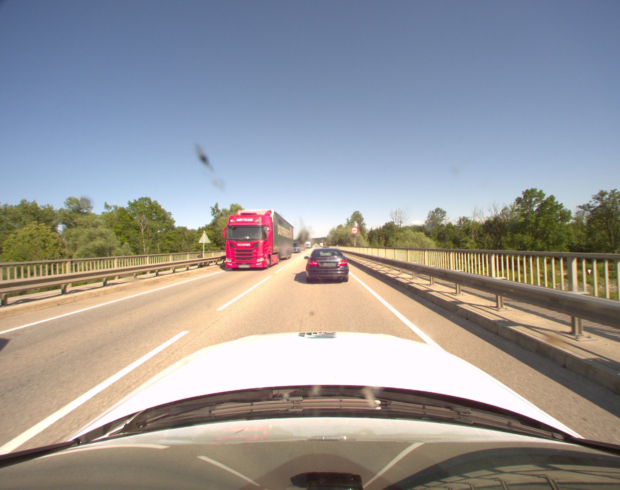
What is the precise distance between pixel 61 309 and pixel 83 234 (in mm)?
51098

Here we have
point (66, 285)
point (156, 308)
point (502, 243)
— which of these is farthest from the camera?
point (502, 243)

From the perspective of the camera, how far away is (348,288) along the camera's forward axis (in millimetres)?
7882

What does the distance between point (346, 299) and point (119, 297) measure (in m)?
6.99

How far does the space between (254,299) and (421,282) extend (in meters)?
5.38

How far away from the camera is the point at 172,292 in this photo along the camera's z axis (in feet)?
26.0

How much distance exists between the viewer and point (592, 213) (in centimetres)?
6714

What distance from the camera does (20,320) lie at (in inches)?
198

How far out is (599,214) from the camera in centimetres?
6359

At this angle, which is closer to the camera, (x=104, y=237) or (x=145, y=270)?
(x=145, y=270)

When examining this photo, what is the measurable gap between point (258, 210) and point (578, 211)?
97.3m

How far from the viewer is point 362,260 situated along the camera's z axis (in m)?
18.3

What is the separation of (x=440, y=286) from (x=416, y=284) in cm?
75

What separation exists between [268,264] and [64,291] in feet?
29.7

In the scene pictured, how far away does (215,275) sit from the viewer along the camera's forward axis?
12.6 metres

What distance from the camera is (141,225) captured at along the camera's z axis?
2436 inches

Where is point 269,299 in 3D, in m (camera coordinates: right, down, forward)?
(-1.29, 1.57, 6.65)

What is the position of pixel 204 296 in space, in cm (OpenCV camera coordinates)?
(-340, 161, 719)

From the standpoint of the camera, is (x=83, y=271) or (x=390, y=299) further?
(x=83, y=271)

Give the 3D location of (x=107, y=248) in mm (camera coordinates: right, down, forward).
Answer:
(-40103, 1003, 44973)

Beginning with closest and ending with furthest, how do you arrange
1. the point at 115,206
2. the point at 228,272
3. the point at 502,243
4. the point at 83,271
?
the point at 83,271 < the point at 228,272 < the point at 502,243 < the point at 115,206

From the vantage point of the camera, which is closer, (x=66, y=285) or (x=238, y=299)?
(x=238, y=299)

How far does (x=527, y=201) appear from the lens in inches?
2254
